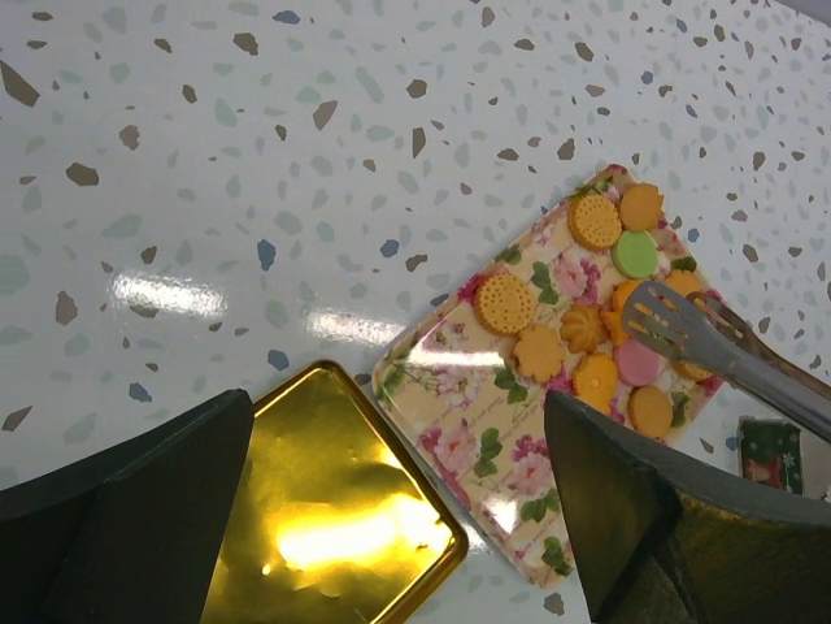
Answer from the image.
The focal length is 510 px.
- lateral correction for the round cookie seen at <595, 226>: Right.
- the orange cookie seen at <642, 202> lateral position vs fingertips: Right 0.194 metres.
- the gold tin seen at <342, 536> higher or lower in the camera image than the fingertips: Lower.
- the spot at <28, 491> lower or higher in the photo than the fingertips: Lower.
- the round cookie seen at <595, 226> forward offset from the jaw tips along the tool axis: 0.253 metres.
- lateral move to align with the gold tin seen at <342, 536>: Left 0.046 metres.
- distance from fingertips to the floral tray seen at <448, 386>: 0.228 metres.
